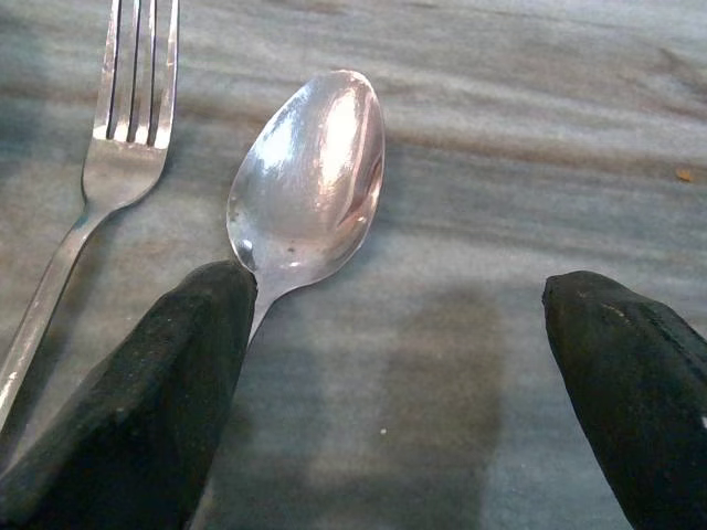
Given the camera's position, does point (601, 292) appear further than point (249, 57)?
No

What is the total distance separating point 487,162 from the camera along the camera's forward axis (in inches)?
5.68

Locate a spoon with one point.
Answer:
(308,181)

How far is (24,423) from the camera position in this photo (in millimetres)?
91

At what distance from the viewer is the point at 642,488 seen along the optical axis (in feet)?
0.22

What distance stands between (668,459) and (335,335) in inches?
2.69

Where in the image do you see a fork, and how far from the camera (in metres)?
(116, 145), 0.126 metres

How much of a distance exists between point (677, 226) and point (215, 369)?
0.15m

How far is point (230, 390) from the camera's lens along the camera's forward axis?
0.08m

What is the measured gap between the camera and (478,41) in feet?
0.59

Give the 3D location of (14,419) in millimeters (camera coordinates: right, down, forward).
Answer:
(-70, 33, 91)

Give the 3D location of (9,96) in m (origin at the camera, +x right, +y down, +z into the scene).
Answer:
(-0.103, -0.049, 0.133)

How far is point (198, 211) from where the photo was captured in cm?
12.2

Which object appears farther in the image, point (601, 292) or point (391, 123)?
point (391, 123)

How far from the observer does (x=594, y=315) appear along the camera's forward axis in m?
0.08

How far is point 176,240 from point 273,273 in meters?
0.03

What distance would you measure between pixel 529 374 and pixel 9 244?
5.27 inches

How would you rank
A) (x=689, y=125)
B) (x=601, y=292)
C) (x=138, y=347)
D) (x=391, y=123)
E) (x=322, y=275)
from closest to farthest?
(x=138, y=347) → (x=601, y=292) → (x=322, y=275) → (x=391, y=123) → (x=689, y=125)

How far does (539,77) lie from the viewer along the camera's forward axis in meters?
0.17
